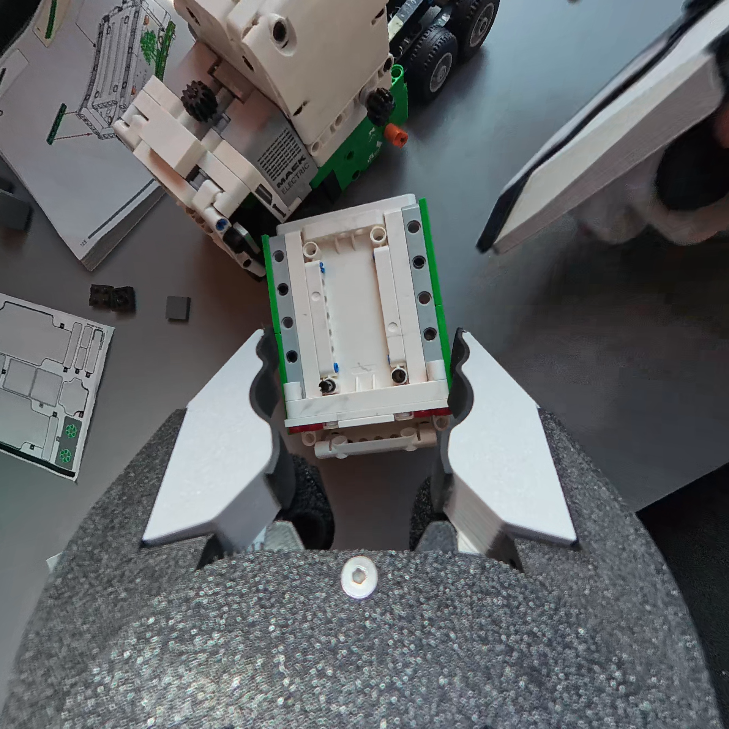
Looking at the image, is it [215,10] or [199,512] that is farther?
[215,10]

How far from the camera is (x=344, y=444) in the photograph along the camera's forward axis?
0.138 metres

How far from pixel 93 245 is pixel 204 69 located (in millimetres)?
155

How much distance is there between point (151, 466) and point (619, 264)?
0.762ft

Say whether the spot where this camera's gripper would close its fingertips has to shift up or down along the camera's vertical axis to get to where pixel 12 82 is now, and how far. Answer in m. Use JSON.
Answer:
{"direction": "up", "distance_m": 0.203}

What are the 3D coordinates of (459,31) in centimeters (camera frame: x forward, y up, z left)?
(16.8, 18.3, -5.2)

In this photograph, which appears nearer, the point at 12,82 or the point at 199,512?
the point at 199,512

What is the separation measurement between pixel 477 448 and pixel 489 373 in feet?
0.117

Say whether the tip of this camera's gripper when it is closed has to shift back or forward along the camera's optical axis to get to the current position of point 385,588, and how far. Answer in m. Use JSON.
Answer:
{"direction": "back", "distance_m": 0.104}

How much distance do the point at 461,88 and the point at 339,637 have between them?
0.261 metres

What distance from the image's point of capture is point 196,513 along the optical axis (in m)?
0.063

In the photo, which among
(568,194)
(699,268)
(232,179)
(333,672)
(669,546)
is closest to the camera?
(333,672)

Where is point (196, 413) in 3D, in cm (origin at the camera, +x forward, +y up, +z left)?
(8.8, -1.4, 4.8)

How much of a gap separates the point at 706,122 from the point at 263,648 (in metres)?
0.172

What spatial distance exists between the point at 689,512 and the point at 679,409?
9.0cm

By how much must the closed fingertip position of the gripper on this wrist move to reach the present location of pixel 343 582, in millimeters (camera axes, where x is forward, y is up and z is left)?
(-103, -50, 3)

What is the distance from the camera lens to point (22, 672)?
4.3 cm

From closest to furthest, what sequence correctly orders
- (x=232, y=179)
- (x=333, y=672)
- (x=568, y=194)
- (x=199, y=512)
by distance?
(x=333, y=672)
(x=199, y=512)
(x=568, y=194)
(x=232, y=179)

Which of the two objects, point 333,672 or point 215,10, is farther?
point 215,10

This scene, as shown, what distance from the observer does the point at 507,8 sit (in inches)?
7.24

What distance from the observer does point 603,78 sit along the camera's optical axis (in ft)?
0.573

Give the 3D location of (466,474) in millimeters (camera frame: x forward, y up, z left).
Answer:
(71, -25, -24)

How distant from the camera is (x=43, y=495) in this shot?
0.760 ft

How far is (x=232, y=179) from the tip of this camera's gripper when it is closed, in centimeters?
8.8

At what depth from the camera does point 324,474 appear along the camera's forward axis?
19.8 centimetres

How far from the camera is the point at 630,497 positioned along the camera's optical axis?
169 mm

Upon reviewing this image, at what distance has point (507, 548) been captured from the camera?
0.199 ft
